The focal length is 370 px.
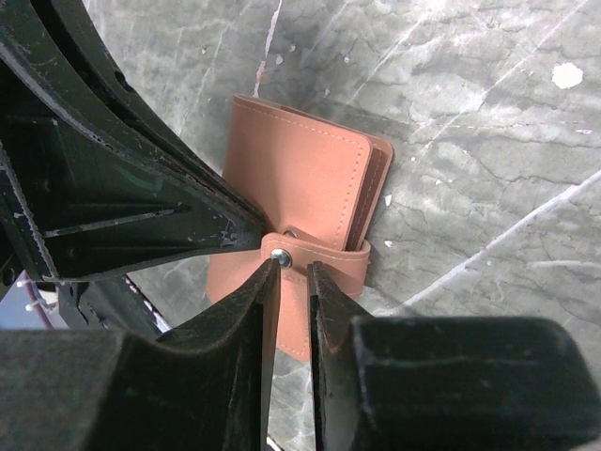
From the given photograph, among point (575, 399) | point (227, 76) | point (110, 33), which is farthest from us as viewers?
point (110, 33)

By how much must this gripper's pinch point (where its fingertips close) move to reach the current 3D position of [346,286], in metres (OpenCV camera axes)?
(0.019, 0.009, 0.001)

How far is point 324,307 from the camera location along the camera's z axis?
92 millimetres

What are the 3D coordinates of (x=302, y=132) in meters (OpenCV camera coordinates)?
(-0.002, -0.035, 0.143)

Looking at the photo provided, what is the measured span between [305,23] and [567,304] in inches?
5.66

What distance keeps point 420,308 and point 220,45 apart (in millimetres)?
159

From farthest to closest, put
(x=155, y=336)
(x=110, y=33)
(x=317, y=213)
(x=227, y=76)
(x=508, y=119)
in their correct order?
1. (x=155, y=336)
2. (x=110, y=33)
3. (x=227, y=76)
4. (x=317, y=213)
5. (x=508, y=119)

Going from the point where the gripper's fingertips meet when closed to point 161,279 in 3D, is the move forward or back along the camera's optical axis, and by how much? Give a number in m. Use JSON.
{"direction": "forward", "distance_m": 0.112}

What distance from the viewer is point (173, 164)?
13.1 cm

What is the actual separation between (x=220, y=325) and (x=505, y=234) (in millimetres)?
98

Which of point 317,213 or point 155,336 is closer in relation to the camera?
point 317,213

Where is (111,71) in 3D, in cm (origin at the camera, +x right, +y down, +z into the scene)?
(-7.0, -5.4, 13.0)

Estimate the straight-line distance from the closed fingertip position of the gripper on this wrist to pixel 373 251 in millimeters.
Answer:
31

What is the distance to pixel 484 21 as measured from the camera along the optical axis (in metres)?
0.117

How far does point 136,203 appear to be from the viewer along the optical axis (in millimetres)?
137

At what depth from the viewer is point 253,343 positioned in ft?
0.275

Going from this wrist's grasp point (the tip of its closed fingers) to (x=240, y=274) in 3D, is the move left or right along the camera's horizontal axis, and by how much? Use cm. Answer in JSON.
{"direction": "left", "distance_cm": 2.9}

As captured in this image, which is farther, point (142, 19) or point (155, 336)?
point (155, 336)

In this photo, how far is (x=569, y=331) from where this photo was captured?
0.384 ft

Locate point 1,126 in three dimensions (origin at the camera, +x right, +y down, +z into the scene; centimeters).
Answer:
(-8.6, -2.7, 10.3)

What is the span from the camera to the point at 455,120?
127 mm

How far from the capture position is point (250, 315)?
0.295 feet

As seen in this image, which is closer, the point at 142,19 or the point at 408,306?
the point at 408,306

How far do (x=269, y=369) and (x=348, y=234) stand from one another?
5.8cm

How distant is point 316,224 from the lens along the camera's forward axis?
0.486ft

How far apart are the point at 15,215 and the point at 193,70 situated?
12.2 centimetres

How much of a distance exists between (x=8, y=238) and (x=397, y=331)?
0.144m
